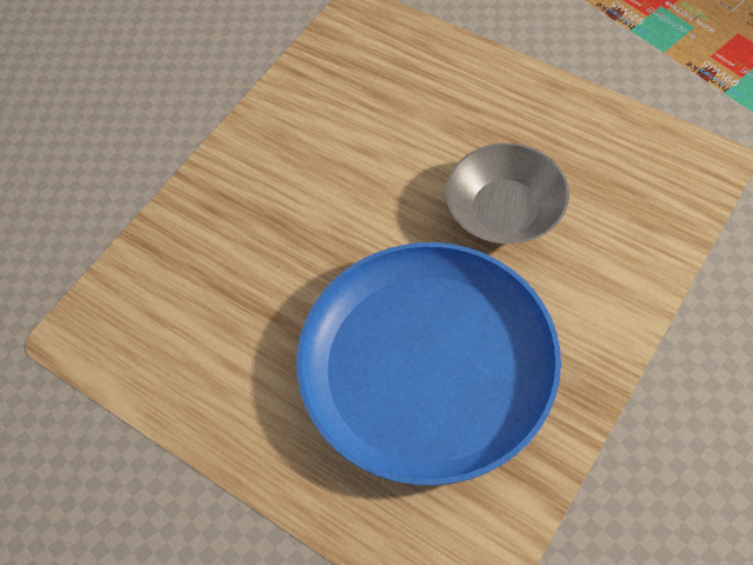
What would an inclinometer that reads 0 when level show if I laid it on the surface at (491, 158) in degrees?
46
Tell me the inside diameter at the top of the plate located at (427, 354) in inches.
6
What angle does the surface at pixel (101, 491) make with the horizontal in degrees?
0
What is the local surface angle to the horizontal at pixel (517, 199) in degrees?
0
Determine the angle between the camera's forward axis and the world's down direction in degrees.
29
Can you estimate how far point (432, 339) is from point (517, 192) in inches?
5
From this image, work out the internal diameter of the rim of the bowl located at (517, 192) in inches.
3
